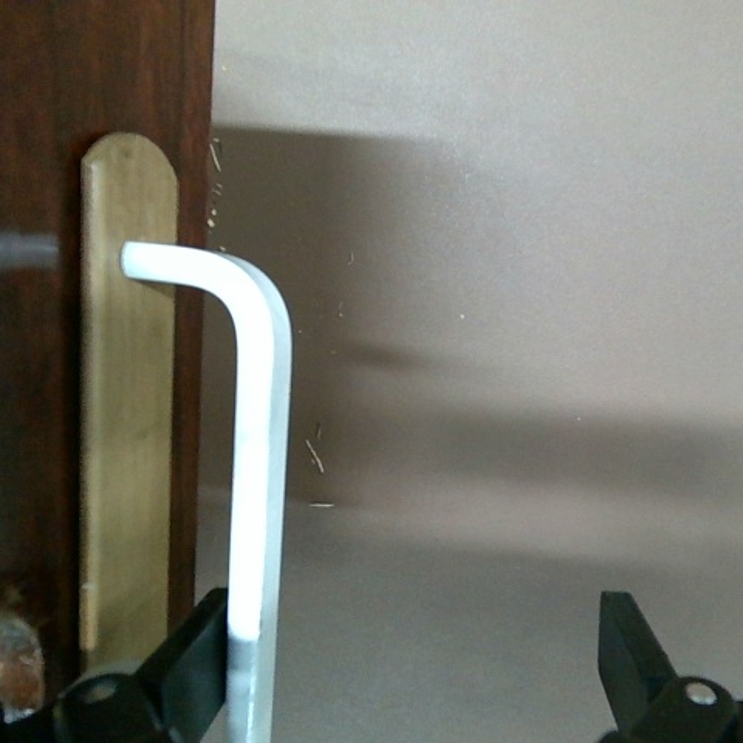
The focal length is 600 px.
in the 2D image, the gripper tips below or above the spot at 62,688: Above.
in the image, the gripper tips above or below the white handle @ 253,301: Below.
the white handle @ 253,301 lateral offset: Left 1.2 in.
